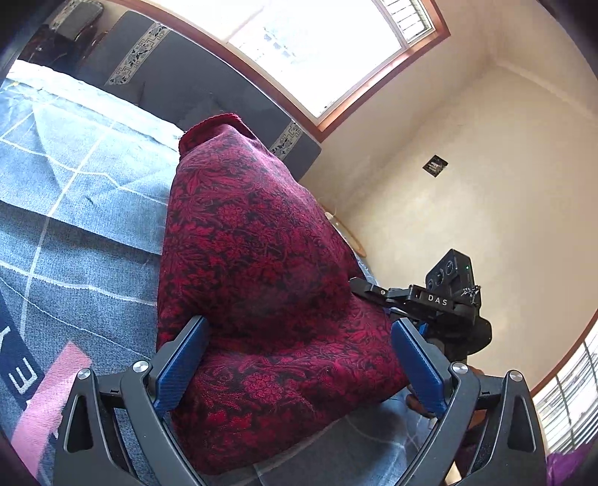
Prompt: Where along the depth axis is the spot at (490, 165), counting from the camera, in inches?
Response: 50.5

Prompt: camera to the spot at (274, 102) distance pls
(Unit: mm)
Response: 1088

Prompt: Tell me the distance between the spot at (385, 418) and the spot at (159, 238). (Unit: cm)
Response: 31.3

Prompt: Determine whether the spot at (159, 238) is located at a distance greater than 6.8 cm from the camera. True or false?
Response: True.

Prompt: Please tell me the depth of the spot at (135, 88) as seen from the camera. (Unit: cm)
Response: 66.2

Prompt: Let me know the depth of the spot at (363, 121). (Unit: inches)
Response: 61.8

